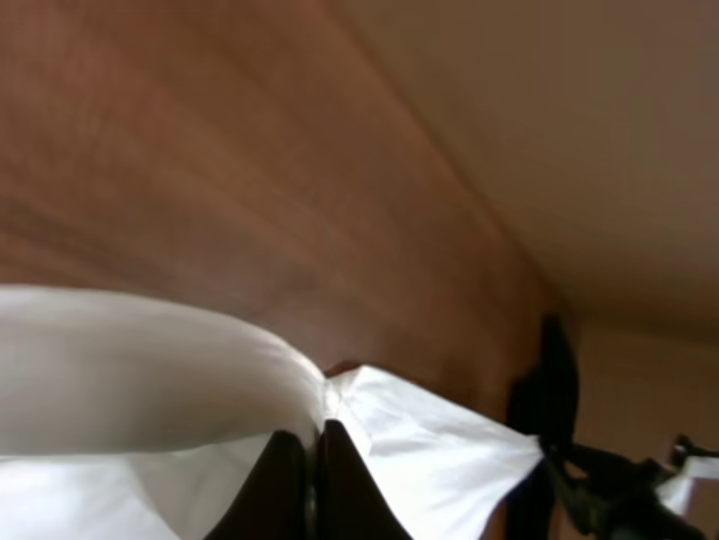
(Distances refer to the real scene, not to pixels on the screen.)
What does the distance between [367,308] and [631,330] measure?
25.42 inches

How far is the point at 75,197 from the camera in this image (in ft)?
0.672

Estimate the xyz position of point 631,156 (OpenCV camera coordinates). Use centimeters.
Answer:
(22.8, -9.5, 42.9)

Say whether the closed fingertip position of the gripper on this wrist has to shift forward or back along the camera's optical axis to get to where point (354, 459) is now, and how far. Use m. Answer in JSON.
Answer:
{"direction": "back", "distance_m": 0.018}

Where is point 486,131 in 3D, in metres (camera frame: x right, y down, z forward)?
(0.111, -0.123, 0.441)

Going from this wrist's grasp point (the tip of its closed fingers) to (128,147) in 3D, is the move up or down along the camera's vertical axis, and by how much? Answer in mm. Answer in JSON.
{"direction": "up", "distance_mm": 93}

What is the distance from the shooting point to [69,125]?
0.203 metres

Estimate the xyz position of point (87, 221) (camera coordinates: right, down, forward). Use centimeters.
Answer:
(-12.3, -2.2, 20.9)

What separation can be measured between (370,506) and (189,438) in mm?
203

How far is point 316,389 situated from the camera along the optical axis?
0.326 m

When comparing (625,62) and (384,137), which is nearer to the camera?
(625,62)

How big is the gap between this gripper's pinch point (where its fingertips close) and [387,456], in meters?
0.316

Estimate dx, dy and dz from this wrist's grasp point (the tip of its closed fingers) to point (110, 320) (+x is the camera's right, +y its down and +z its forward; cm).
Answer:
(-10.5, -1.1, 11.8)

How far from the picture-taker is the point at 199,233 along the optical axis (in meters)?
0.257

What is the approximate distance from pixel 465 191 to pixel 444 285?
0.111m

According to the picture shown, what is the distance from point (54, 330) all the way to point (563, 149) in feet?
1.361

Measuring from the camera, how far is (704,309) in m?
0.725

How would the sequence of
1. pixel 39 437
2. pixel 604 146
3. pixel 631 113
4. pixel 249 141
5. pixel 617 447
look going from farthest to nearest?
pixel 617 447, pixel 604 146, pixel 631 113, pixel 249 141, pixel 39 437

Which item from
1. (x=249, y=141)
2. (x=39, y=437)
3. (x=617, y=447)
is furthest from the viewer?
(x=617, y=447)

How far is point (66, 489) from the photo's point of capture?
0.193 m

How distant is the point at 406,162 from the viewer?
0.432 metres

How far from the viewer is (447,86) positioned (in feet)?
1.294

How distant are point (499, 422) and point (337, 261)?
1.158 ft

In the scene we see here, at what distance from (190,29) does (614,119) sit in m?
0.315

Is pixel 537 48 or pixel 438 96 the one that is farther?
pixel 438 96

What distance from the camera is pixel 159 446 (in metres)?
0.227
